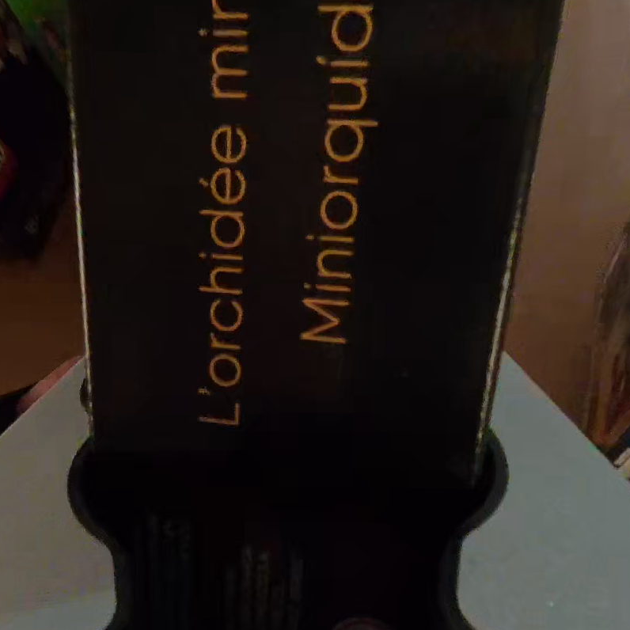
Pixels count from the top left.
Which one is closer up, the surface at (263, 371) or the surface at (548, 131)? Of the surface at (263, 371) and the surface at (548, 131), the camera is closer to the surface at (263, 371).
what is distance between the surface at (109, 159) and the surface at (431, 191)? Going straight from the surface at (109, 159) to the surface at (431, 191) covers 3.9 centimeters.
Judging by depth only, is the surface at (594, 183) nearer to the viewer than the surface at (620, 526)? Nope.
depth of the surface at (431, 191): From the viewpoint of this photo, the surface at (431, 191) is 7.8 centimeters away.
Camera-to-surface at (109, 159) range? The camera sees the surface at (109, 159) at a depth of 8.1 centimeters.
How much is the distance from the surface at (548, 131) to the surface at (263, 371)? Measured in 3D, the distance from the surface at (548, 131) to the surface at (263, 371) is 36.3 centimeters.
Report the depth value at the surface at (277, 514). The camera depth at the surface at (277, 514) is 8.9 centimeters.
